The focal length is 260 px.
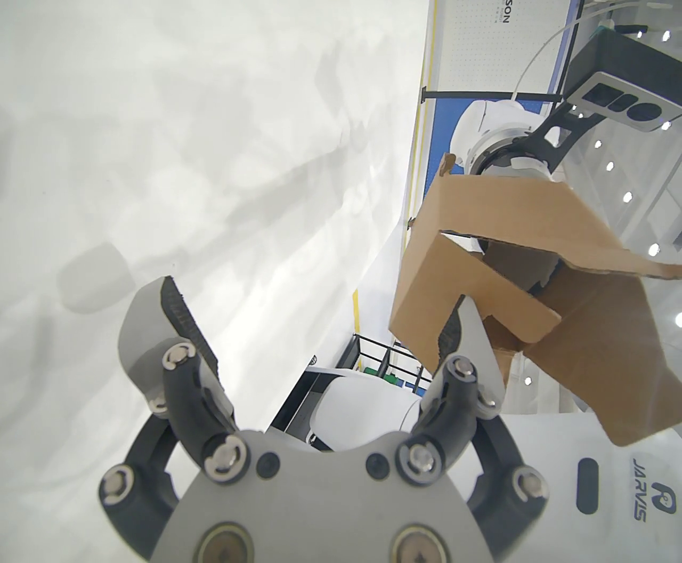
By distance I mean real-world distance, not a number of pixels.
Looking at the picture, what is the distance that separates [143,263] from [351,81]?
0.925 ft

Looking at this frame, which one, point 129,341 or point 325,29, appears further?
point 325,29

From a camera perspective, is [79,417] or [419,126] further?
[419,126]

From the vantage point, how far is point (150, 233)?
138 mm

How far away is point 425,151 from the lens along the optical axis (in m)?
2.743

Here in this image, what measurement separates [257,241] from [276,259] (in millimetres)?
35

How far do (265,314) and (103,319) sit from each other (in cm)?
14.6

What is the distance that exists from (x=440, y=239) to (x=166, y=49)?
16.5 cm

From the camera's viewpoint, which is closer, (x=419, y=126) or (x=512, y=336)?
(x=512, y=336)

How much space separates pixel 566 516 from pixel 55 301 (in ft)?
1.707

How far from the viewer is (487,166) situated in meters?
0.234

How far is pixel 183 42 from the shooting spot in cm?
12.1

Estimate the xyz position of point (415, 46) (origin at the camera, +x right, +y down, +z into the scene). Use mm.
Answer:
(150, -401, 404)

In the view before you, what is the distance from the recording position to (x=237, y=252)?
0.202 meters

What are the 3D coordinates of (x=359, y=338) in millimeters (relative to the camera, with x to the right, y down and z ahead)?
(349, 551, 2672)

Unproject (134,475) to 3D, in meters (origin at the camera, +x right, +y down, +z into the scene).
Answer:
(-0.050, 0.049, 0.062)

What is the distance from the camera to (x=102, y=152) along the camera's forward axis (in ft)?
0.352

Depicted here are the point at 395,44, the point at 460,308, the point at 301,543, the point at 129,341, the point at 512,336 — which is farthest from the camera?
the point at 395,44

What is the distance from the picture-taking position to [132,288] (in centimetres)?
13.8

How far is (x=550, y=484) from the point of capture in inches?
11.90

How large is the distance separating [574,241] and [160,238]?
206mm

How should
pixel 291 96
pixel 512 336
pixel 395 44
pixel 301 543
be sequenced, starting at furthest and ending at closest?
1. pixel 395 44
2. pixel 291 96
3. pixel 512 336
4. pixel 301 543

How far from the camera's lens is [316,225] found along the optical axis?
0.303 metres
